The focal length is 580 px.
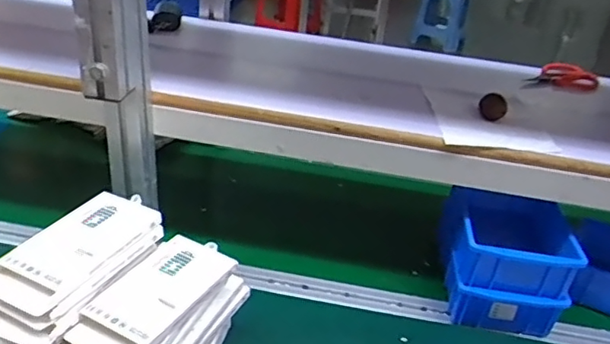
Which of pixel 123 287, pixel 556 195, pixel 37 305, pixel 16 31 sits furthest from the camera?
pixel 16 31

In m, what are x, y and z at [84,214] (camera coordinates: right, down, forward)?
(-0.219, 0.042, 0.572)

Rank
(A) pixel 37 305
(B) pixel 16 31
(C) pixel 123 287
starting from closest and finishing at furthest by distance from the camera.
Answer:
(A) pixel 37 305
(C) pixel 123 287
(B) pixel 16 31

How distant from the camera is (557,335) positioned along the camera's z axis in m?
0.698

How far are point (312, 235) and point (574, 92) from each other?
454 millimetres

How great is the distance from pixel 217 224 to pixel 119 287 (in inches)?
18.40

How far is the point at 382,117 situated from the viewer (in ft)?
2.150

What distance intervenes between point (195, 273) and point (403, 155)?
0.260 meters

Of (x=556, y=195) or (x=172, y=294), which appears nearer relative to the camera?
(x=172, y=294)

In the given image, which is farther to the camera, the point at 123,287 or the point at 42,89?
the point at 42,89

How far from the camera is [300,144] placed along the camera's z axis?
2.169ft

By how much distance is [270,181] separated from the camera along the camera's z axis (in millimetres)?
932

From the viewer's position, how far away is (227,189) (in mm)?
959

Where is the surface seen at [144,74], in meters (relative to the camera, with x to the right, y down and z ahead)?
(-0.175, -0.106, 0.628)

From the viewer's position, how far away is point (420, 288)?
2.470ft

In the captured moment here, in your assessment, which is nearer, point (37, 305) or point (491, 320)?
point (37, 305)

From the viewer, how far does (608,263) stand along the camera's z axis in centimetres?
82.5

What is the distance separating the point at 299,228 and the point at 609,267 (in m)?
0.468

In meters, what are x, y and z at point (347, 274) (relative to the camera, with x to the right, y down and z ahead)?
(0.056, 0.135, 0.759)

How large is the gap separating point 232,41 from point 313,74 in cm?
17.3

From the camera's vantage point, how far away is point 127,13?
0.567 metres

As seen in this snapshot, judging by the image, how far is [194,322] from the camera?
1.787 ft

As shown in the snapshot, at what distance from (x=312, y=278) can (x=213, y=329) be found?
186 millimetres
